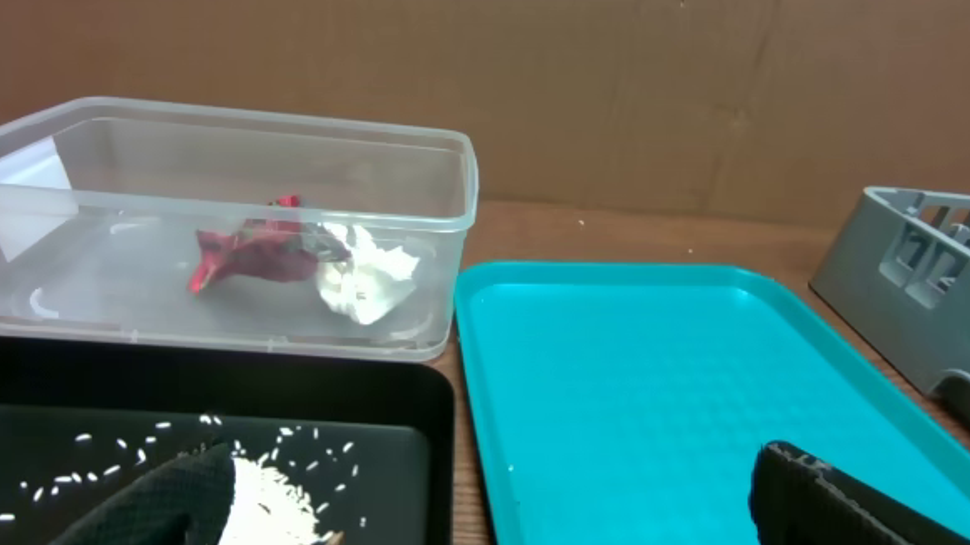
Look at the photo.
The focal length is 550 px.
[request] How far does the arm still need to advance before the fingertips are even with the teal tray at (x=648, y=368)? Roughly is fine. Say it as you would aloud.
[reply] twenty-five centimetres
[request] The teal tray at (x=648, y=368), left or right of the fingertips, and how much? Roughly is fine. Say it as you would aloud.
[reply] right by eleven centimetres
